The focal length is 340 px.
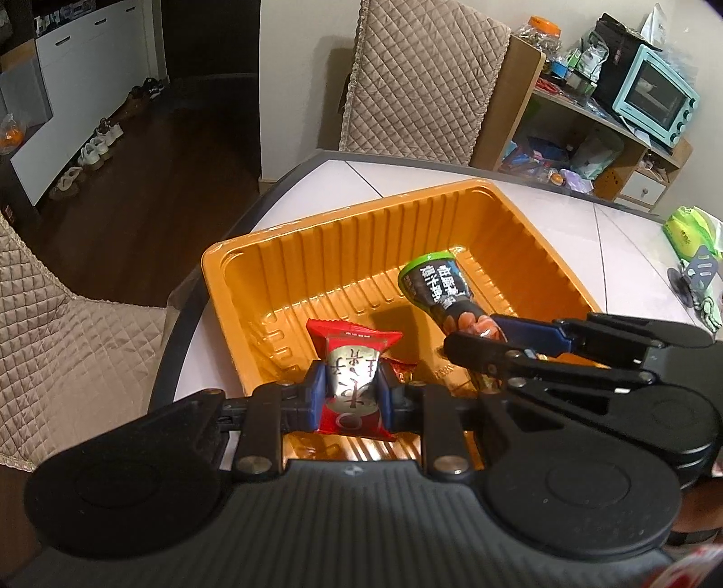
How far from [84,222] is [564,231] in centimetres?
180.9

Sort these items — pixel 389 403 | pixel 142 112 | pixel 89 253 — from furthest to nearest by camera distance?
pixel 142 112
pixel 89 253
pixel 389 403

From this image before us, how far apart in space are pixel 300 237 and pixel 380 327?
9.8 centimetres

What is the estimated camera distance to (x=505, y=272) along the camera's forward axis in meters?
0.306

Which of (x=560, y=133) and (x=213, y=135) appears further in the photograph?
(x=213, y=135)

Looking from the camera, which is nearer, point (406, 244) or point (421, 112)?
point (406, 244)

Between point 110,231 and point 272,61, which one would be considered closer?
point 272,61

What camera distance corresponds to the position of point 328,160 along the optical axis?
0.406 m

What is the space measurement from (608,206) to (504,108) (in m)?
0.487

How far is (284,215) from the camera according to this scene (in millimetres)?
340

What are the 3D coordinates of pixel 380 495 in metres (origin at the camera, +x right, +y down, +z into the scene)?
(0.005, 0.037, 0.052)

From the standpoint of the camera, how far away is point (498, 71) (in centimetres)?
78.6

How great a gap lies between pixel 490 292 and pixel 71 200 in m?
1.987

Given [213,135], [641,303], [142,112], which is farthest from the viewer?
[142,112]

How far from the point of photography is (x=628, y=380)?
96mm

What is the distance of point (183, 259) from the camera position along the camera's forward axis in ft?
3.822

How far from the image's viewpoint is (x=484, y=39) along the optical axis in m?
0.718

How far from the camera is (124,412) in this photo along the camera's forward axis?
1.524 feet

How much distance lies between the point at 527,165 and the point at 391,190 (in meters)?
0.804

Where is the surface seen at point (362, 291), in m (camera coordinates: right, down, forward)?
(0.007, 0.005, 0.293)

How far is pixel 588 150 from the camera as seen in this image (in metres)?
1.028

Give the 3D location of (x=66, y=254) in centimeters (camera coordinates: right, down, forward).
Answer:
(-129.7, -14.5, 110.5)

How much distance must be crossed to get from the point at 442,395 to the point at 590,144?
1.440 meters
